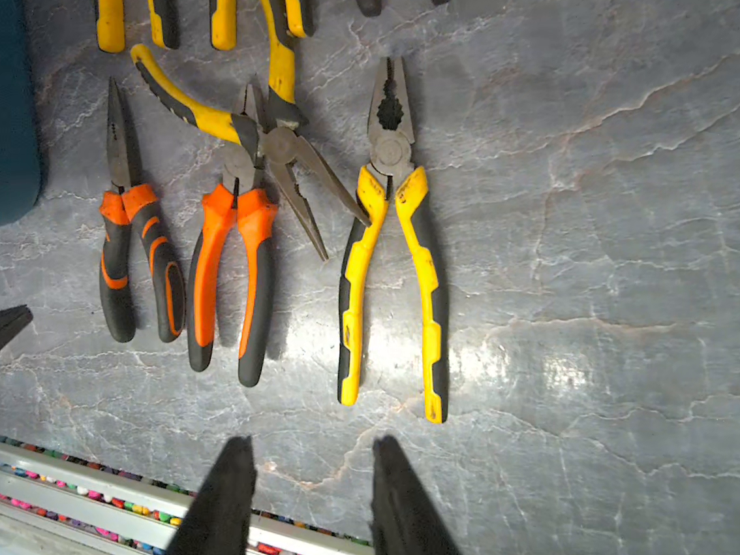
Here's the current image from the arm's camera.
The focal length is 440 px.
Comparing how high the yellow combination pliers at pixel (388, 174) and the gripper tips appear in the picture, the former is higher.
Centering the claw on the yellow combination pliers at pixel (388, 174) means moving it 40mm to the right and 5mm up.
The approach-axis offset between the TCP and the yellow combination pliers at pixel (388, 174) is 150mm.
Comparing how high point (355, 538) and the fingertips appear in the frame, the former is lower.
